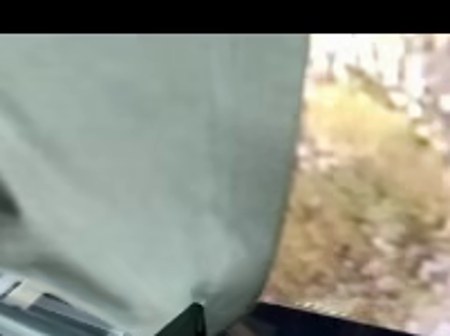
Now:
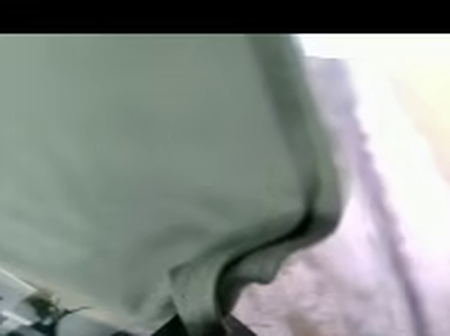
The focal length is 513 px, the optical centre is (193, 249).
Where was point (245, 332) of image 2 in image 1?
on the gripper
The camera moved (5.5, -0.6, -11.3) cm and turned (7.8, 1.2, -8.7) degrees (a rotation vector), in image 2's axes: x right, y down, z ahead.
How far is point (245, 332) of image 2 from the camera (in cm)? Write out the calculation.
In image 1: it moves with the camera, so can't triangulate
Depth ≈ 14.0 cm
